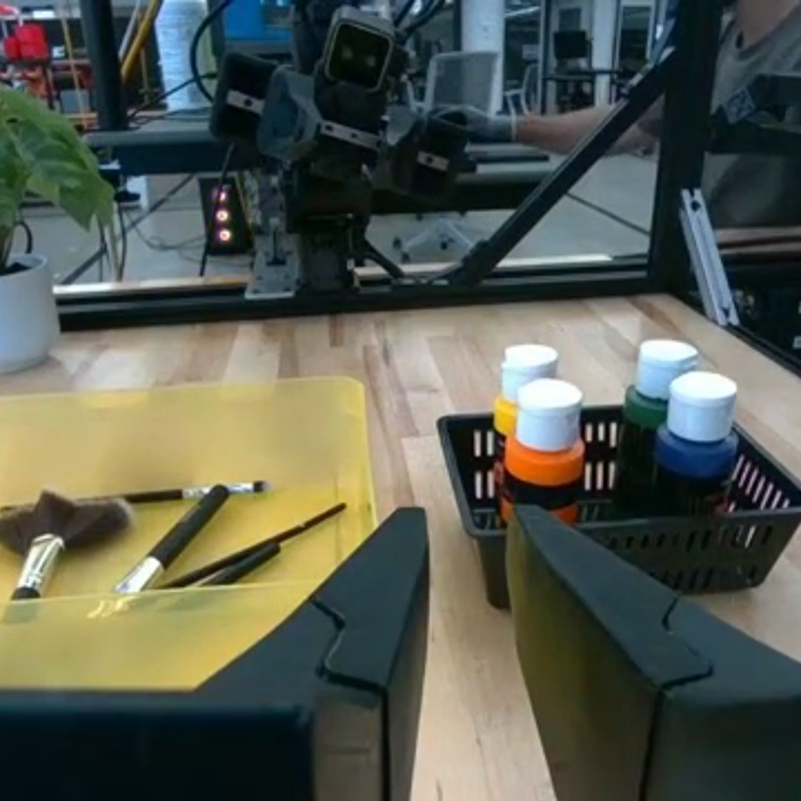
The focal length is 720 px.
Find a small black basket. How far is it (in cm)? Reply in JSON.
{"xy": [706, 555], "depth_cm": 31.8}
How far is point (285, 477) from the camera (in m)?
0.431
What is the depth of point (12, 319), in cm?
59.5
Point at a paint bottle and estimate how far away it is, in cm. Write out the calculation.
Pixel: (544, 448)
Edges: (508, 446), (584, 453)
Size in pixels = √((584 - 508)² + (453 - 446)²) = 76 px
Actual size ≈ 3.2 cm
Distance from the camera = focal length × actual size / size in pixels = 720 × 3.2 / 76 = 30.3 cm
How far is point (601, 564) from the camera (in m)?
0.084
